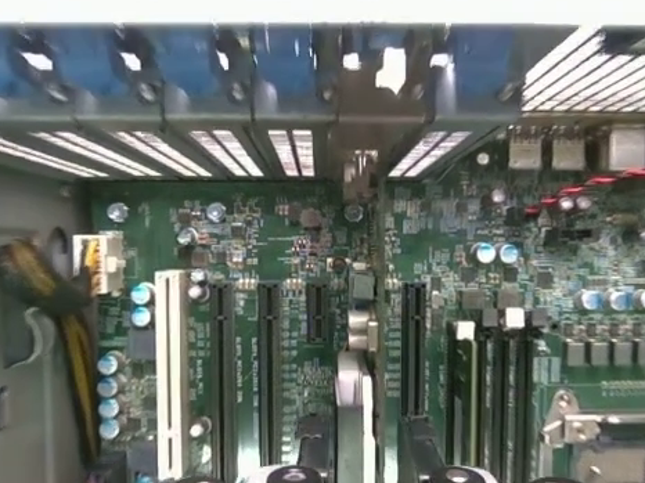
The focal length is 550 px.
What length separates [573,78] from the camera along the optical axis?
0.492 ft

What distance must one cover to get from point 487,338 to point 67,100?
0.176 meters

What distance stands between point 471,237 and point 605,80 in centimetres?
9.3

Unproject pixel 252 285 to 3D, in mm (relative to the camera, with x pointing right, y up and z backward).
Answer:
(-30, -19, -233)

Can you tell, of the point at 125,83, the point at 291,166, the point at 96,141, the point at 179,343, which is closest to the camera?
the point at 125,83

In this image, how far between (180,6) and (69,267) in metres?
0.165

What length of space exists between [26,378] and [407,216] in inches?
6.26

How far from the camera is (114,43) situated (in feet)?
0.375

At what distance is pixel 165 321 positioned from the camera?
22.1cm

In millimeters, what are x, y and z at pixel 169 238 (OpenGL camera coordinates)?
(-65, 1, -233)

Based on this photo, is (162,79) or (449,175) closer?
(162,79)

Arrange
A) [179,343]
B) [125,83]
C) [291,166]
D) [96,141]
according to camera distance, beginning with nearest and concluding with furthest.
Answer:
[125,83] → [96,141] → [291,166] → [179,343]

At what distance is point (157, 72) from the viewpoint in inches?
4.78

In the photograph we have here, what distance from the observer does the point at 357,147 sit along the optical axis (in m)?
0.158

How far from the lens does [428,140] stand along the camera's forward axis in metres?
0.152

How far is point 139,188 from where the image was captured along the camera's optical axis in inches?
9.16

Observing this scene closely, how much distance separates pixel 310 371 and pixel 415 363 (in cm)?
4.5

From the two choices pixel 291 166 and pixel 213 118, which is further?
pixel 291 166

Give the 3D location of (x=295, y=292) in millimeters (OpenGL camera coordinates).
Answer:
(-11, -22, -233)

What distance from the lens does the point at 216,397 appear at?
0.231 metres

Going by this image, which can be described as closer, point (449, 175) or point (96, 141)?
point (96, 141)

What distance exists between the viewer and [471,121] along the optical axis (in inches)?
5.07

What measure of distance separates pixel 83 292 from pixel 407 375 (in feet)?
0.435
